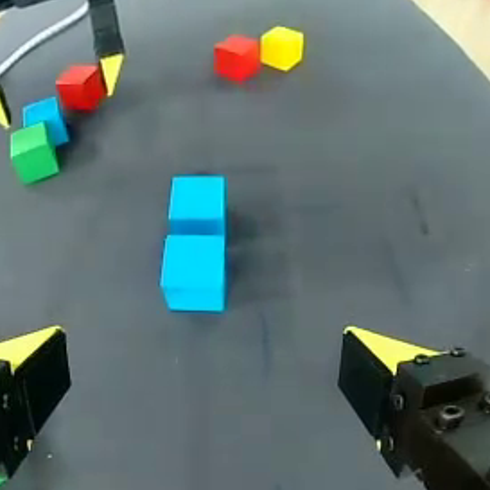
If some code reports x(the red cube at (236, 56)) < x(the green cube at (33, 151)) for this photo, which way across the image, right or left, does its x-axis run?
Left
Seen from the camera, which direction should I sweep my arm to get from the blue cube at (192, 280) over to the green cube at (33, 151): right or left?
Left
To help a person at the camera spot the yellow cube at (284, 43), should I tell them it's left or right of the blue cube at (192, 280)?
Right
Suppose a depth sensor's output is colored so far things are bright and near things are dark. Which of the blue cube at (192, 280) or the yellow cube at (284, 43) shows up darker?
The blue cube
